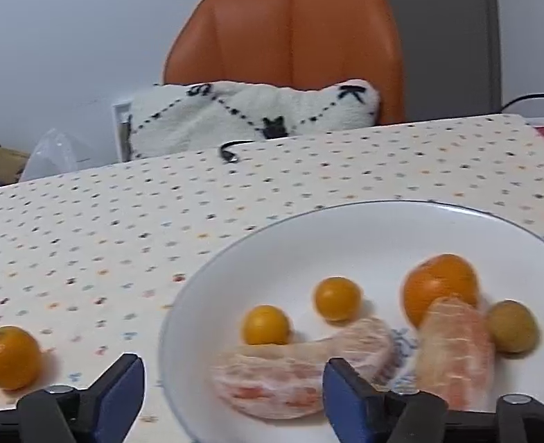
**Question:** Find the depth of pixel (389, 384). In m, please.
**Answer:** Maybe 0.232 meters.

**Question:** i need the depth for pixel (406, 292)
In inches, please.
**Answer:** Roughly 9.9 inches from the viewpoint.

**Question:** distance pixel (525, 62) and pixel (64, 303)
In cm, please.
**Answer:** Roughly 156.1 centimeters in a straight line.

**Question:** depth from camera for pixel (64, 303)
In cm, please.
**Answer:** Maybe 34.1 centimeters.

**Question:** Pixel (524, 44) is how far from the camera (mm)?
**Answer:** Depth: 1421 millimeters.

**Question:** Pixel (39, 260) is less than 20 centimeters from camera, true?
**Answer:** No

